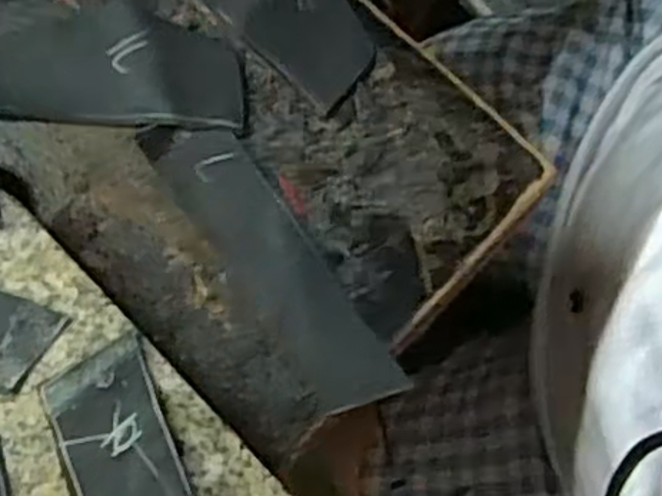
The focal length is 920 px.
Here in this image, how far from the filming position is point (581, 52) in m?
0.515

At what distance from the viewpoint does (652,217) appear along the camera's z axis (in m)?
0.395

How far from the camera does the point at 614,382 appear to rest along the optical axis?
39.5cm

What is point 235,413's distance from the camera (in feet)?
0.966

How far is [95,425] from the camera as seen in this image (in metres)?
0.270

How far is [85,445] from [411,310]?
4.46 inches

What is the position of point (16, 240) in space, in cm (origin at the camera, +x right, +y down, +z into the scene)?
(-10.0, -0.2, 28.8)

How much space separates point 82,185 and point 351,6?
115mm

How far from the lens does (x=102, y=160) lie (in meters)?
0.316

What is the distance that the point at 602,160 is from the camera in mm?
470

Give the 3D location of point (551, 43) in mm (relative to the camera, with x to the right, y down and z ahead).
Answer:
(124, -116, 538)

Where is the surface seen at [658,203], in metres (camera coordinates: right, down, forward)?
(0.137, -0.018, 0.397)

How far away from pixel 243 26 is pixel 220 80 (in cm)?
2.2

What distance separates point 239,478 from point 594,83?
333 millimetres

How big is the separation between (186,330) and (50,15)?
0.127m

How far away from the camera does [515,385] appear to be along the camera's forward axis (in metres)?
0.500

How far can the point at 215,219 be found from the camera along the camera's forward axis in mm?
311

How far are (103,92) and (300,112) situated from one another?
0.227 ft
